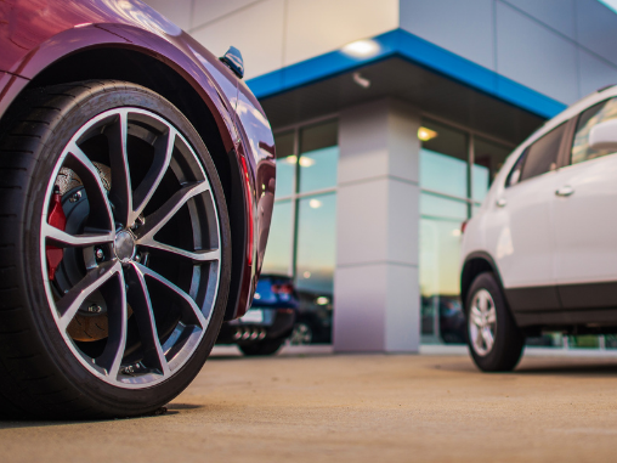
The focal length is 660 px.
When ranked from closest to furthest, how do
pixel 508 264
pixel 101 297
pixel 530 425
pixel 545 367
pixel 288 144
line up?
pixel 530 425 < pixel 101 297 < pixel 508 264 < pixel 545 367 < pixel 288 144

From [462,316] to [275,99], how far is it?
5.21 metres

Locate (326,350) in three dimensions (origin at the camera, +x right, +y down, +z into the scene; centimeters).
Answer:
(32, 211, 1184)

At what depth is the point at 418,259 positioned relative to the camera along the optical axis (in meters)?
11.5

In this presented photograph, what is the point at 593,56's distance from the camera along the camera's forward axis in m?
14.3

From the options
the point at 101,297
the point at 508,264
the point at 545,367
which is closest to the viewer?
the point at 101,297

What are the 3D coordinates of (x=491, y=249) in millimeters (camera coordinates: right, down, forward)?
(1485, 149, 5298)

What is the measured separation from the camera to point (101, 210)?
1961mm

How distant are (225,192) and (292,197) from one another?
35.2 feet

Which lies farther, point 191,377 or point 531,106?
point 531,106

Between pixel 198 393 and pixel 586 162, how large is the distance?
3057 millimetres

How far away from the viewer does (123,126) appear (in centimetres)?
205

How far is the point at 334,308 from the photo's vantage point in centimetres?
1172

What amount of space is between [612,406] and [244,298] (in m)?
1.33

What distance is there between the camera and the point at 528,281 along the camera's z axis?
4.83m

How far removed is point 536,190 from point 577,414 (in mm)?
3340

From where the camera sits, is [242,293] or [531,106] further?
[531,106]

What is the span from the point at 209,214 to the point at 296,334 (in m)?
9.67

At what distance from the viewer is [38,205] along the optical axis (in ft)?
5.76

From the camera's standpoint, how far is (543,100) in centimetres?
1251

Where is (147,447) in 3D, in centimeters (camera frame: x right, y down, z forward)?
(-32, 43, 137)

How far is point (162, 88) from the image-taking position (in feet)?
7.90

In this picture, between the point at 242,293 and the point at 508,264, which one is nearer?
the point at 242,293
